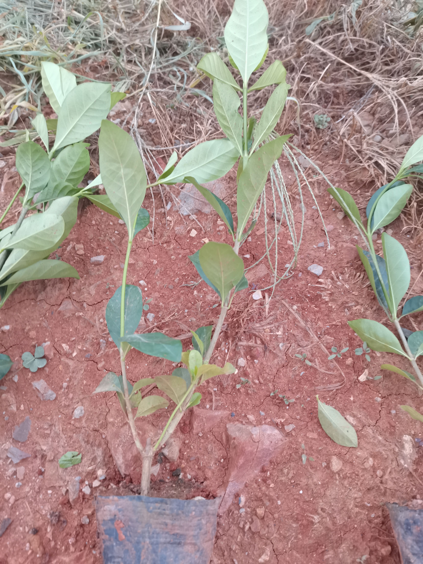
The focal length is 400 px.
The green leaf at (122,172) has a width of 4 cm.
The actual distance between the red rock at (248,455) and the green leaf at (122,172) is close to 30 cm.
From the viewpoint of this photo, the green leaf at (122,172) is 34 cm away.
